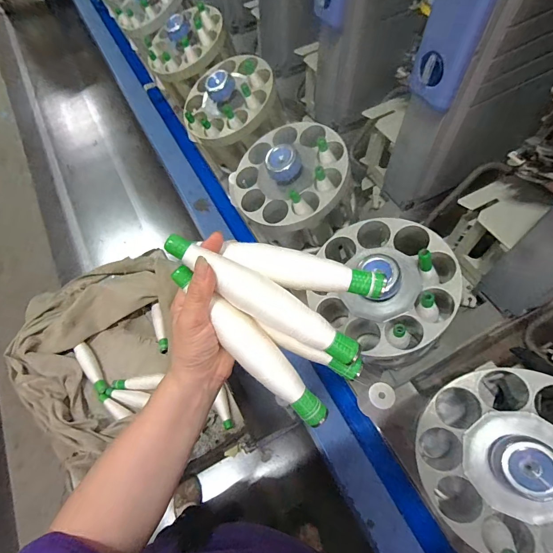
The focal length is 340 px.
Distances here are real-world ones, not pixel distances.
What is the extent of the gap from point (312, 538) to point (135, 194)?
1775 mm

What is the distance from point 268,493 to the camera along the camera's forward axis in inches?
46.51

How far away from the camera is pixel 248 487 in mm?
1135

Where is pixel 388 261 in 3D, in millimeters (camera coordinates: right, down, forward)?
(179, -23, 571)

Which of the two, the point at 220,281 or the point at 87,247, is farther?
the point at 87,247

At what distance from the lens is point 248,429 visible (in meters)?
1.166

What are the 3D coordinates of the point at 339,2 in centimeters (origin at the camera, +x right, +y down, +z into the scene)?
(12.0, -53.3, 71.7)

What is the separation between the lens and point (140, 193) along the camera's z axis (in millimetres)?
1884

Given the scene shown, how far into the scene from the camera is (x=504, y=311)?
704 millimetres

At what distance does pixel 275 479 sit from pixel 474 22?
4.263 feet

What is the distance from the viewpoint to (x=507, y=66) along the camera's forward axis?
23.62 inches

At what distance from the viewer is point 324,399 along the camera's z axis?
1.048 meters

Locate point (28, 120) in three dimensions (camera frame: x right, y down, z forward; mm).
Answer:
(-1523, -951, 2068)

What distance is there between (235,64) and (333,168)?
0.456 meters

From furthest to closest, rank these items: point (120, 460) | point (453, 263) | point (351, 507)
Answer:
point (351, 507), point (453, 263), point (120, 460)

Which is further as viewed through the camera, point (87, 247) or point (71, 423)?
point (87, 247)

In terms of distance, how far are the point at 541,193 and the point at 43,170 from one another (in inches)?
88.26

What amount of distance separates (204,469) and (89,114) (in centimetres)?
216.5

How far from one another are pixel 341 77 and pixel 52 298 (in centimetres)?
94.7

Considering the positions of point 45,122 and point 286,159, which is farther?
point 45,122

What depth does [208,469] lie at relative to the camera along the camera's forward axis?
1.162 meters

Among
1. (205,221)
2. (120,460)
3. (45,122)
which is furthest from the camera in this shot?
(45,122)

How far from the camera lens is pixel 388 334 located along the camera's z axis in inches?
22.89
